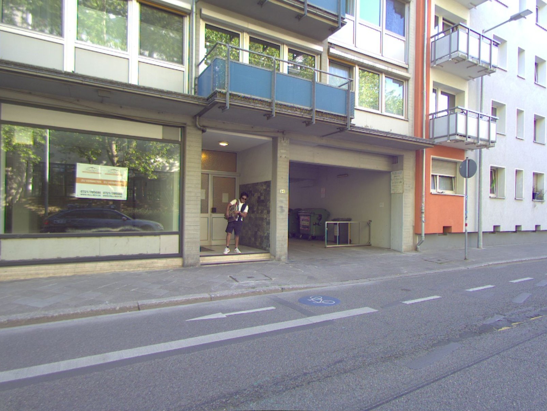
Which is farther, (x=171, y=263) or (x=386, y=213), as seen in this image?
(x=386, y=213)

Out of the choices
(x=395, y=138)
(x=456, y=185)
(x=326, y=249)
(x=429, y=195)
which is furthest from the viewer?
(x=456, y=185)

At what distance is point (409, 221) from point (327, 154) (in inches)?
161

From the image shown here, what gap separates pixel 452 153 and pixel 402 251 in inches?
186

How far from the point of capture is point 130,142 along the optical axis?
8404mm

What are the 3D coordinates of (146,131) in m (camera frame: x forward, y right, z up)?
(7.82, -2.94, 1.64)

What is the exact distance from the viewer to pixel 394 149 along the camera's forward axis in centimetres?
1190

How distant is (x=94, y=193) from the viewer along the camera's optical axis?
731 centimetres

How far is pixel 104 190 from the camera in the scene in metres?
7.41

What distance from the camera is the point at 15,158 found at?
10.7 m

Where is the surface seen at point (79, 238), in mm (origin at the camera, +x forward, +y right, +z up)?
(7167, -4127, -668)

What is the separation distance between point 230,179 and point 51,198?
12.7 metres

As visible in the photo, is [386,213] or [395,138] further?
[386,213]

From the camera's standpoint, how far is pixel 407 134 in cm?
1082

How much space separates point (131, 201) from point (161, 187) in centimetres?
802

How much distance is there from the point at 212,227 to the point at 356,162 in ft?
17.6

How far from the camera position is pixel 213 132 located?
357 inches

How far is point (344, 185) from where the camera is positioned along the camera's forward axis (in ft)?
48.7

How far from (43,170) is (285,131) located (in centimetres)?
1370

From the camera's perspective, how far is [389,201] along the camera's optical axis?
12.5m

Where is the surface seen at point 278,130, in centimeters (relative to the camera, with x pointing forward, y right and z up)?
(952, 13, 202)

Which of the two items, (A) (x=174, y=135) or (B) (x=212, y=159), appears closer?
(A) (x=174, y=135)

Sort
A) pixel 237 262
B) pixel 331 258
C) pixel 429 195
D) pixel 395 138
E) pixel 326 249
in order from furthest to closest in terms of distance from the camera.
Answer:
pixel 429 195
pixel 326 249
pixel 395 138
pixel 331 258
pixel 237 262
